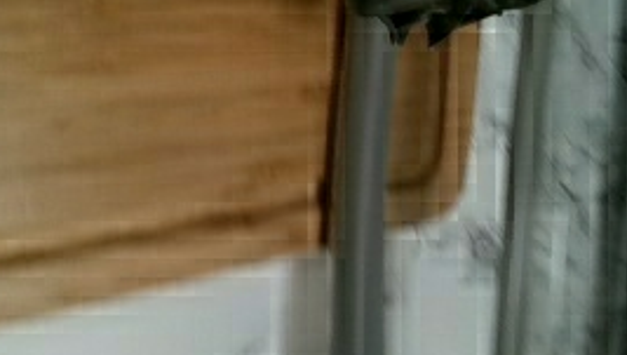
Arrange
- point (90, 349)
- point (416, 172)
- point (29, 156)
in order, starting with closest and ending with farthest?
point (29, 156) → point (90, 349) → point (416, 172)

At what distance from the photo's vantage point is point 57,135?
0.638ft

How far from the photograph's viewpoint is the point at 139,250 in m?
0.21

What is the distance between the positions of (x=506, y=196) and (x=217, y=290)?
14.5 cm

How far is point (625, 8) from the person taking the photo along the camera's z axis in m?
0.35

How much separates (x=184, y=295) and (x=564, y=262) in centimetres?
19.4

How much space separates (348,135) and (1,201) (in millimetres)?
106

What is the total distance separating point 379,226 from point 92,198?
9.1 cm

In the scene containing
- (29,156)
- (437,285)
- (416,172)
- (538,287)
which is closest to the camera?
(29,156)

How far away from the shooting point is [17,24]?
187mm

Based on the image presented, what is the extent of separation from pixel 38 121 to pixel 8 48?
2.0 centimetres

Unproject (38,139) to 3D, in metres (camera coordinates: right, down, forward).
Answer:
(-0.074, -0.010, 0.192)

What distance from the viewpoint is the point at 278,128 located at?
233 mm

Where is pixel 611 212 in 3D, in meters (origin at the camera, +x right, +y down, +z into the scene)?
(0.145, 0.017, 0.359)

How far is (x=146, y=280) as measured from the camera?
211mm

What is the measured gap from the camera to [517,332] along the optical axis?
334mm

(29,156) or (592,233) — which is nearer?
(29,156)

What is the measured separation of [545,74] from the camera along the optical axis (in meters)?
0.33

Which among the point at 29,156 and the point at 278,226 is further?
the point at 278,226

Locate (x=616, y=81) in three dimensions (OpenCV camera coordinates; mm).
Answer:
(146, -47, 354)

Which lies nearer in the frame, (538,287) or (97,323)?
(97,323)

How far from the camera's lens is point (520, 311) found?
0.33 meters

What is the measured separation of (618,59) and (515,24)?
68 millimetres
